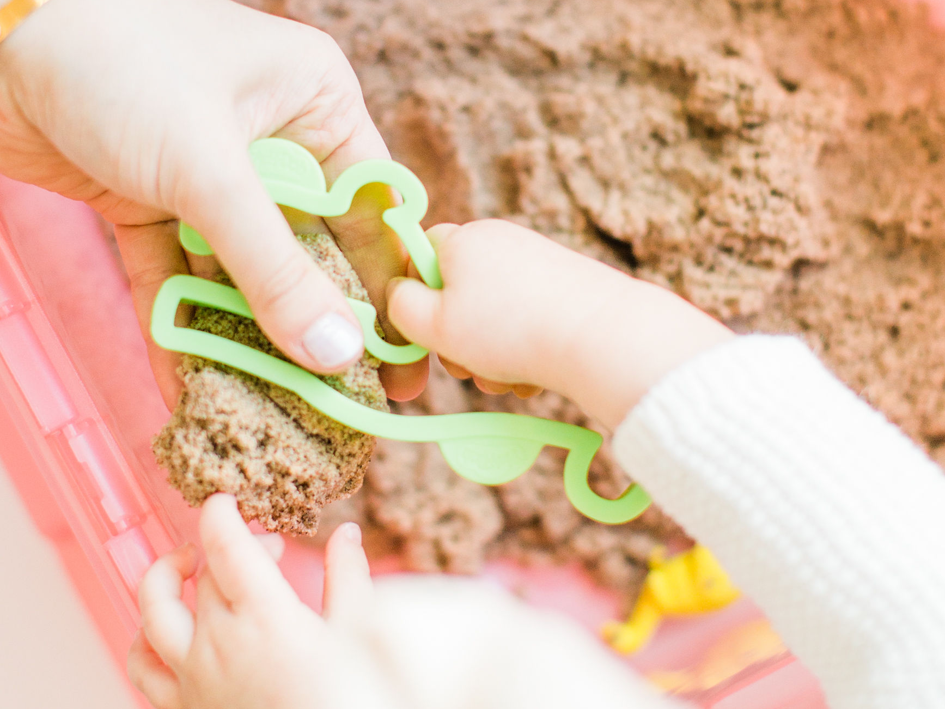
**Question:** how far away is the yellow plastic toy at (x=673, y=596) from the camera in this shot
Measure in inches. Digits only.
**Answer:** 21.8

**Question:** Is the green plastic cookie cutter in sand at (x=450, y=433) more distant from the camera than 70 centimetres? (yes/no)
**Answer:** No

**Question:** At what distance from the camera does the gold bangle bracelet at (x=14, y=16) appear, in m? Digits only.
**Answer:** 0.441

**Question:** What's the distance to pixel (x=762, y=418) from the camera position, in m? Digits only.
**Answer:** 0.419

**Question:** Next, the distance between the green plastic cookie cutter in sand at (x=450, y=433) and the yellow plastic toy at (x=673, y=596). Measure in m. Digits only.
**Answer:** 0.146

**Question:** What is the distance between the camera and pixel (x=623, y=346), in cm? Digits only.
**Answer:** 44.0

